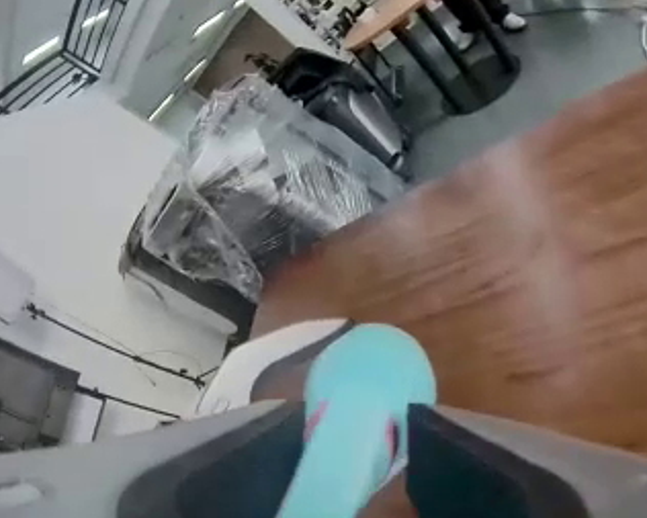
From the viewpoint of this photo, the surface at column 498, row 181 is 35.6 cm away.
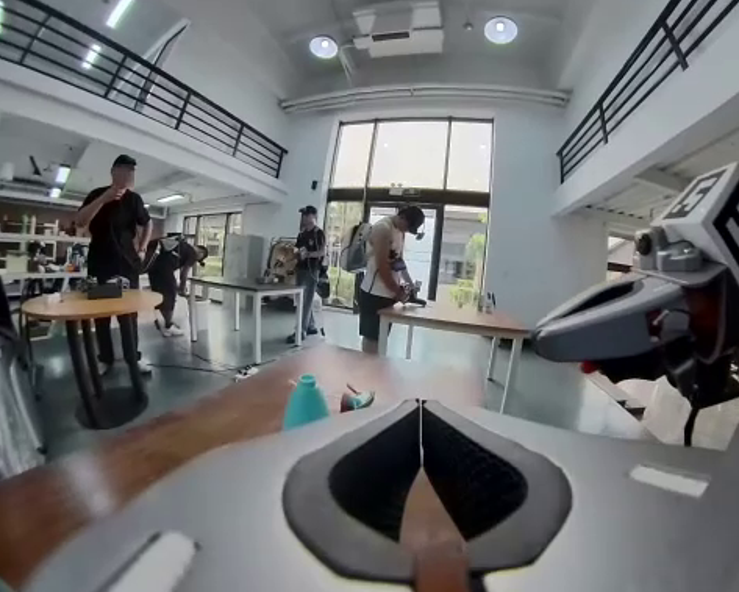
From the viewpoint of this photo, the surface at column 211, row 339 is 281.5 cm away.
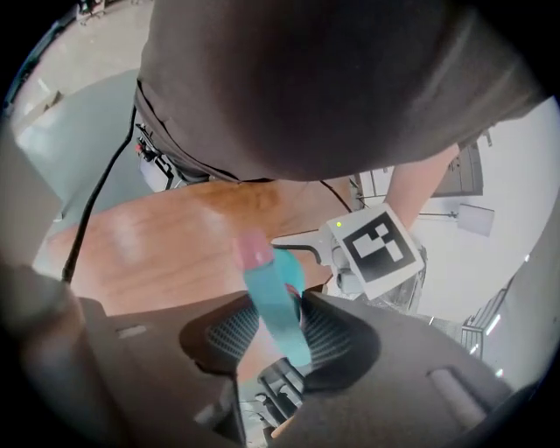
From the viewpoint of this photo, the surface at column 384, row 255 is 9.8 cm away.
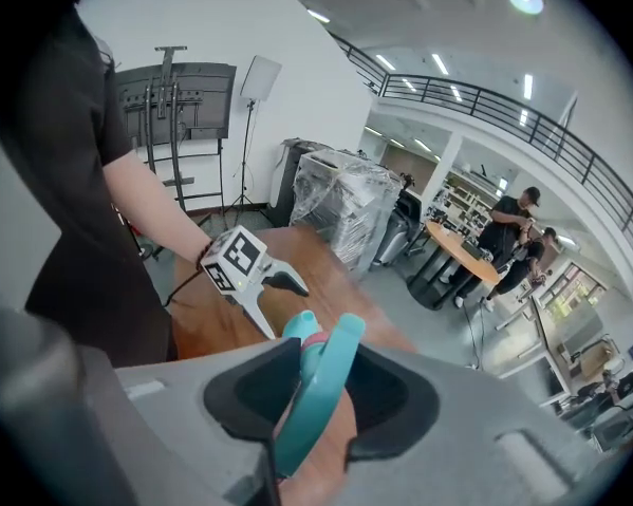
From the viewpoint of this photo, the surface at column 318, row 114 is 170.1 cm away.
